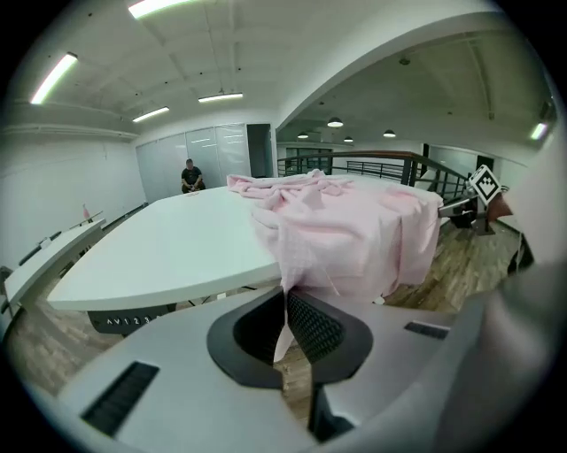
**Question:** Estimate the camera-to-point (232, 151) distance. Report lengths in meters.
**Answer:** ~4.37 m.

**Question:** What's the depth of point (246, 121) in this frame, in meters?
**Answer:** ~4.05 m.

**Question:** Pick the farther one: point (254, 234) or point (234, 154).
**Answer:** Point (234, 154).

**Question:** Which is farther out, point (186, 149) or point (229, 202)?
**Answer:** Point (186, 149).

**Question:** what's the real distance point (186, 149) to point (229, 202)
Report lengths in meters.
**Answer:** ~5.39 m.

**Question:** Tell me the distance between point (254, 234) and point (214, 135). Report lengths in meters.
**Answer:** ~5.44 m.

